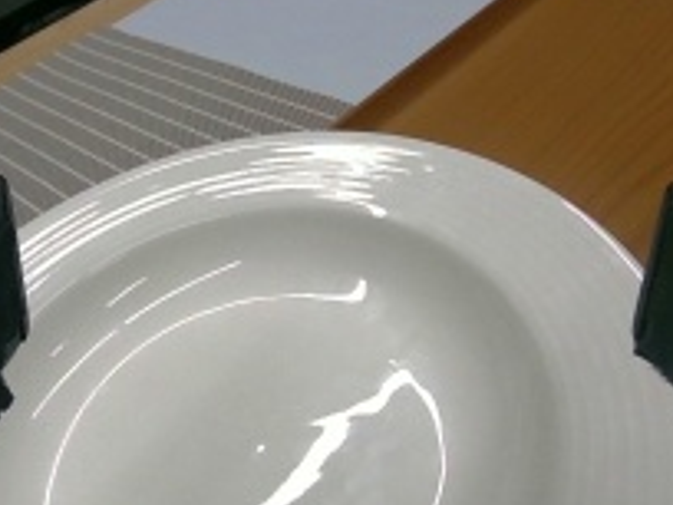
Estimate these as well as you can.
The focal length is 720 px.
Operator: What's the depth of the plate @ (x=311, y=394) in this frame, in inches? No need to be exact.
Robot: The z-distance from the camera to the plate @ (x=311, y=394) is 8 in.
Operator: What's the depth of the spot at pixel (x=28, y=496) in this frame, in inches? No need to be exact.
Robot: The z-distance from the camera to the spot at pixel (x=28, y=496) is 7 in.
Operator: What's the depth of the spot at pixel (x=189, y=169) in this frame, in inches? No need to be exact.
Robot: The z-distance from the camera to the spot at pixel (x=189, y=169) is 9 in.
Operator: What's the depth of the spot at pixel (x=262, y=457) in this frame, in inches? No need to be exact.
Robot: The z-distance from the camera to the spot at pixel (x=262, y=457) is 7 in.
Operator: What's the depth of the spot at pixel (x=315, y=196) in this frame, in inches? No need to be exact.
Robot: The z-distance from the camera to the spot at pixel (x=315, y=196) is 9 in.
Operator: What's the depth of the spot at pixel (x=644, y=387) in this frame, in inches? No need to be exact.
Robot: The z-distance from the camera to the spot at pixel (x=644, y=387) is 6 in.
